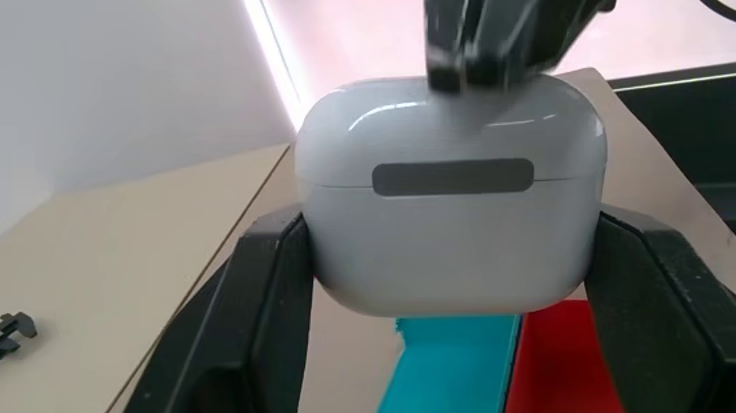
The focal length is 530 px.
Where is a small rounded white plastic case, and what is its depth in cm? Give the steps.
Location: (450, 197)
Opposite edges: (300, 198), (602, 195)
Span in the image = sqrt((602 - 300)**2 + (198 - 195)**2) = 302 px
Real span ~ 5.0 cm
Depth = focal length * real span / span in the image = 530 * 5.0 / 302 = 8.8 cm
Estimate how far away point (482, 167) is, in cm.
8.3
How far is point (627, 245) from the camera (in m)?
0.08
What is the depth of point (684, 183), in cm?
36.7
